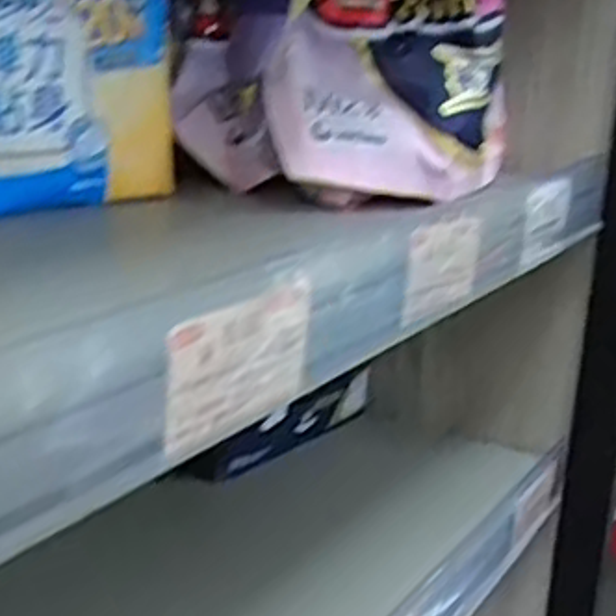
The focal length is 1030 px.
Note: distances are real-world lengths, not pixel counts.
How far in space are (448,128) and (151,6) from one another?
0.12 metres

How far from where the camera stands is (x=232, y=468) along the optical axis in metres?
0.53

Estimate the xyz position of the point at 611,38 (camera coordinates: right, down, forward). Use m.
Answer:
(0.146, -0.130, 0.484)

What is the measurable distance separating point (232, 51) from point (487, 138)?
0.13 m

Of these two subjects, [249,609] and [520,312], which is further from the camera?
[249,609]

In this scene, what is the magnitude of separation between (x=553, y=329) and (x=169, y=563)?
0.891ft

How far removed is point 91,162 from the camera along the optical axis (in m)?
0.38

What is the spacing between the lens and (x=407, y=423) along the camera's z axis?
1.986 ft

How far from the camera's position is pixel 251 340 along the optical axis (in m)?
0.25

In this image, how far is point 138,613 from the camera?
2.070 feet

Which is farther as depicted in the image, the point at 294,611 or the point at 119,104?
the point at 294,611

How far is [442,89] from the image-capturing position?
0.40 metres

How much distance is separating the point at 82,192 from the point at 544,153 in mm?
243

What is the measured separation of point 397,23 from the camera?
0.41 metres

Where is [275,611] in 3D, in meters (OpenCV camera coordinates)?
(-0.019, 0.183, 0.643)

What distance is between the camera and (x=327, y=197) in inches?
15.97

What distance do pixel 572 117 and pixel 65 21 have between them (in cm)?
25.7

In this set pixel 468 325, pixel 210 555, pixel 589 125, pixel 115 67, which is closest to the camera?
pixel 115 67

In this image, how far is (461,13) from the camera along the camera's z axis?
0.40m

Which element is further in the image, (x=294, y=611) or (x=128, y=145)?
(x=294, y=611)

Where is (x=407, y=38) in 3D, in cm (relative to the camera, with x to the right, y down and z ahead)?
(3.9, -10.7, 40.4)

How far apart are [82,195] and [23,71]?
5.0cm

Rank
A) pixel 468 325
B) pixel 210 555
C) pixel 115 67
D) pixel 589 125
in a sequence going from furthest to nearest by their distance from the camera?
pixel 210 555, pixel 468 325, pixel 589 125, pixel 115 67
